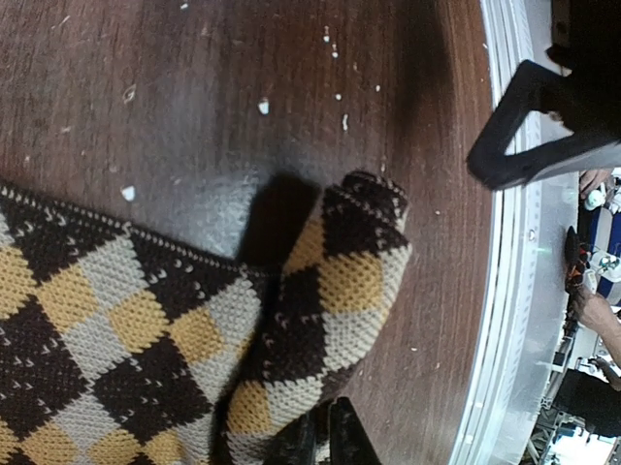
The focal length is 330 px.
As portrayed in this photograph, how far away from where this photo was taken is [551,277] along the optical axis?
354 mm

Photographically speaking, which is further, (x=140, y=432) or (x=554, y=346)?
(x=554, y=346)

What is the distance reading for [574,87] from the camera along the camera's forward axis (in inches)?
3.84

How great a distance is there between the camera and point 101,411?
5.7 centimetres

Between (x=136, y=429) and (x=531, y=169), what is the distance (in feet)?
0.451

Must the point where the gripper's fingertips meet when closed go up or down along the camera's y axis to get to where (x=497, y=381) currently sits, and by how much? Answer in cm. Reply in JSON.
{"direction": "down", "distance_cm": 7.4}

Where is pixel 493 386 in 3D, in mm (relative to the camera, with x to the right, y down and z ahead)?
(156, 129, 244)

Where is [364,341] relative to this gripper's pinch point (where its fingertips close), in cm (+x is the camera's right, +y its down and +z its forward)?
(0.9, -3.0, -2.1)

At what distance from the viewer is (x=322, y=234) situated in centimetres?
7.5

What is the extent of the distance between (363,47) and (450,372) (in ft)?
0.588

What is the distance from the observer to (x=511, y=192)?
213 millimetres

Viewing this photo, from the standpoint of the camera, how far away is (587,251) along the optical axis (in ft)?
1.388

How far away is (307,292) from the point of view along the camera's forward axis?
0.239 ft

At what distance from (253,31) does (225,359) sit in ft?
0.283

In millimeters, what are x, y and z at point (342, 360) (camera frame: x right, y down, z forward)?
(5, 27, 71)

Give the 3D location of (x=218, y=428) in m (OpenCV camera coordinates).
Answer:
(-0.026, 0.049, 0.073)

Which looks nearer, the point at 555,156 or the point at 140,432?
the point at 140,432

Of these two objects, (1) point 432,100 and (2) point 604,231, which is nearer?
(1) point 432,100

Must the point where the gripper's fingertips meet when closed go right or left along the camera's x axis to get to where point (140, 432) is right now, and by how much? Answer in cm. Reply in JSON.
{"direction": "left", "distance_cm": 4.5}

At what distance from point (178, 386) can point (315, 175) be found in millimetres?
69

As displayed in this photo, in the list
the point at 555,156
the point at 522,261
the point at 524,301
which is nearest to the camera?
the point at 555,156

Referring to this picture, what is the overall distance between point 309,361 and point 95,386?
5.0 centimetres

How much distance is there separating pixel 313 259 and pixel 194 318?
0.100 ft

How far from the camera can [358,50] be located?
0.102 meters

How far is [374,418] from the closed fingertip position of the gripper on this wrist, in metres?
0.052

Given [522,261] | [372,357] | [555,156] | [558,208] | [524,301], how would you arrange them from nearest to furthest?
[555,156], [372,357], [522,261], [524,301], [558,208]

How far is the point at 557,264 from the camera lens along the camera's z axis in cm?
37.5
